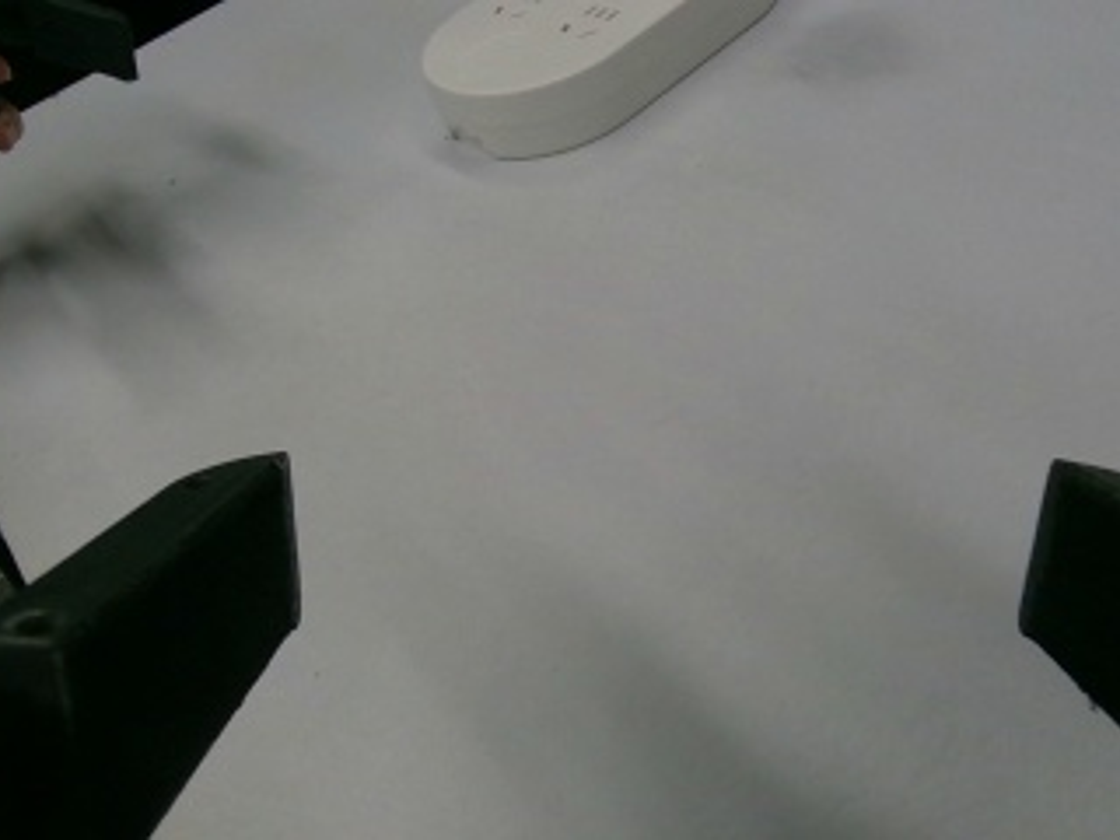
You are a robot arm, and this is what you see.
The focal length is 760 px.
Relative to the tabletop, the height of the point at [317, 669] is 0.0 in.
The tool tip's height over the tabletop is 3.1 in.
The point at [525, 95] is 1.1 in above the tabletop.
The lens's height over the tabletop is 6.9 in.
